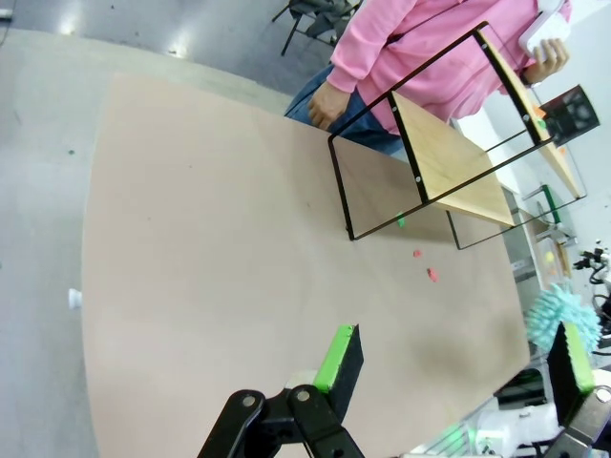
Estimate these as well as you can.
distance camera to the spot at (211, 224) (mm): 491
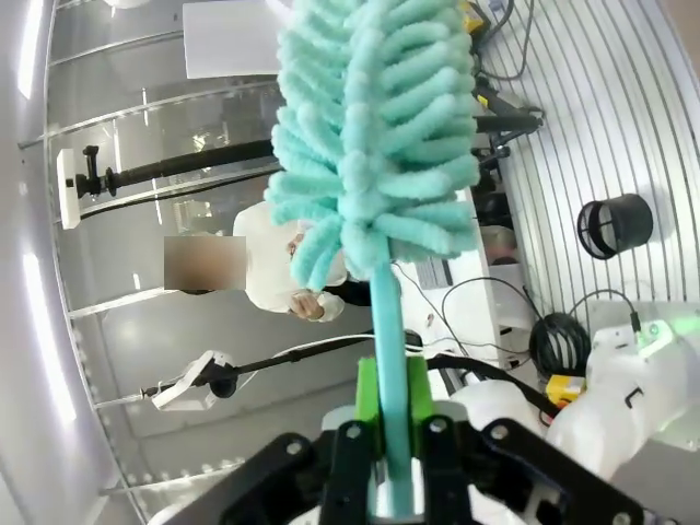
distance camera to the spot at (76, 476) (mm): 1951
